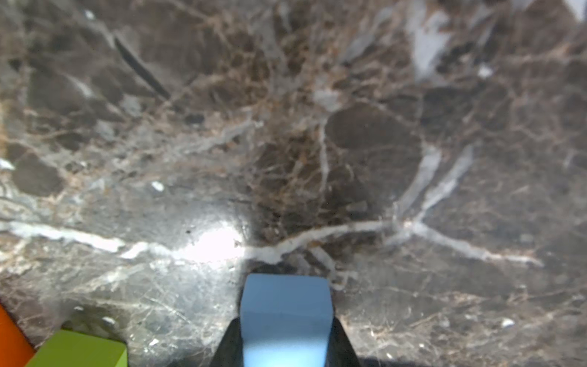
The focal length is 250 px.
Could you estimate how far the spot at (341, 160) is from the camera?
About 71 millimetres.
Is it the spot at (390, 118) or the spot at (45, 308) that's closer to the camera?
The spot at (390, 118).
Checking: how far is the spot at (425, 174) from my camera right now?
About 73 millimetres.
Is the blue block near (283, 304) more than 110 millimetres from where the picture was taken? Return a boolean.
False
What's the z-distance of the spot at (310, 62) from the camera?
About 61 millimetres.
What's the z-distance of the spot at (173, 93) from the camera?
About 64 millimetres.
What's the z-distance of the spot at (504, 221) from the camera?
About 79 millimetres.
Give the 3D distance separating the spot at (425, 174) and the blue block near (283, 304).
About 56 millimetres.
